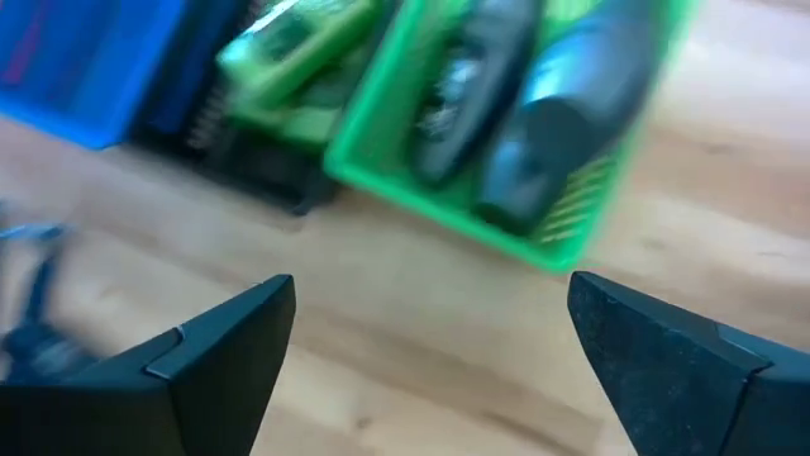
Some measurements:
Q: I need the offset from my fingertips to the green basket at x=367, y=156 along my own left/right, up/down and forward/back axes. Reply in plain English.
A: 2.8 cm left, 1.7 cm up and 10.3 cm forward to reach the green basket.
